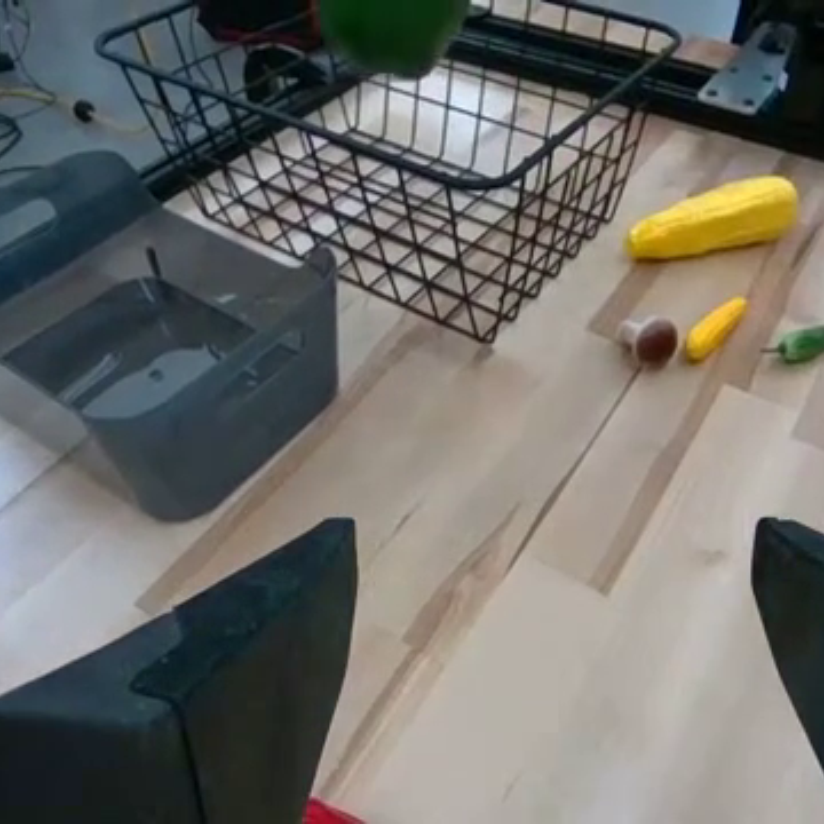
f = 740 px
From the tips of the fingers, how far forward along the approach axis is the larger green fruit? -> 308 mm
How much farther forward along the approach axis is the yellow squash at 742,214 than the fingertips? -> 400 mm
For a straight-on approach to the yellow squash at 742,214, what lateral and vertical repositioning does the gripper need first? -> Right: 151 mm and up: 17 mm
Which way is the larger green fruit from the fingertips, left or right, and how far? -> Left: 61 mm
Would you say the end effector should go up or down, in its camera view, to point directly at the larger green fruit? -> Up
